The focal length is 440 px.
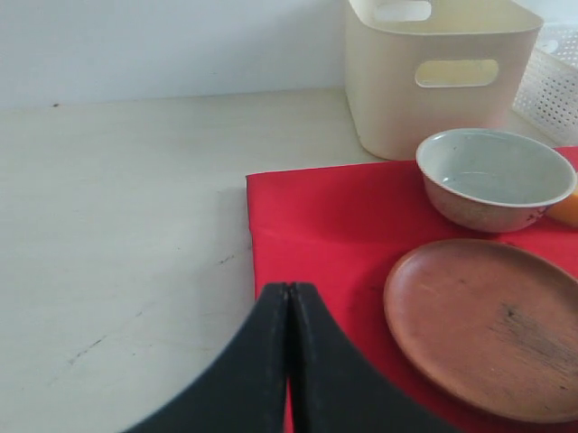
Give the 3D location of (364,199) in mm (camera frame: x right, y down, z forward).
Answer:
(74, 3, 425)

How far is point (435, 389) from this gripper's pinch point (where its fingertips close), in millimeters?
189

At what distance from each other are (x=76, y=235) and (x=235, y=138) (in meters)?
0.220

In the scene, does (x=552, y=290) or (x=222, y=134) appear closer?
(x=552, y=290)

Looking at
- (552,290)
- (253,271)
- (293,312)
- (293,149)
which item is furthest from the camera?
(293,149)

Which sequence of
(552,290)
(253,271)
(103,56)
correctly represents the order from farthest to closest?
(103,56)
(253,271)
(552,290)

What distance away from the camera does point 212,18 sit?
1.964ft

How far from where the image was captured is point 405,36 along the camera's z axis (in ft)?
1.331

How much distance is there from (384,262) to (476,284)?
6.8 cm

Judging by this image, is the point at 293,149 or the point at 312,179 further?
the point at 293,149

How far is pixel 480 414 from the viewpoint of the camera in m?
0.250

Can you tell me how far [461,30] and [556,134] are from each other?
0.639 feet

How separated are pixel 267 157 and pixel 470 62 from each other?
0.919 feet

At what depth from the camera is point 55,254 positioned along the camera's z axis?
388 millimetres

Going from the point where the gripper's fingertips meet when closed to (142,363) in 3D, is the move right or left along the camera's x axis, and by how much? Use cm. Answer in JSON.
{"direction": "left", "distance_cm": 9.8}

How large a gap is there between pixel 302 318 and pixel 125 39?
0.602 meters

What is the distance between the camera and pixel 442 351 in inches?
11.12

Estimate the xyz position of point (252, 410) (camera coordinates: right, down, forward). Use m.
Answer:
(-0.005, 0.030, 0.063)

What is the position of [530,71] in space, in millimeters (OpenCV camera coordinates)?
(257, -132, 476)

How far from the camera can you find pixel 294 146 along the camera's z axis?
53.1cm

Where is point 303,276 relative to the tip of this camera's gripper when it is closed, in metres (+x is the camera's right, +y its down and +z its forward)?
(0.011, 0.030, 0.225)

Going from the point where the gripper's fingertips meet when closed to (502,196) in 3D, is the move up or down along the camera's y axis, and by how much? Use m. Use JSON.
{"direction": "up", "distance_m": 0.032}

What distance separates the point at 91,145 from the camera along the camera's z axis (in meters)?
0.547

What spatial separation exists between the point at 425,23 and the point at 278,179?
343 mm

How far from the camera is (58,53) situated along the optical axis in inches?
23.71

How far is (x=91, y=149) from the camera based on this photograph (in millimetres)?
539

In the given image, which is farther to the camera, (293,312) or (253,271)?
(253,271)
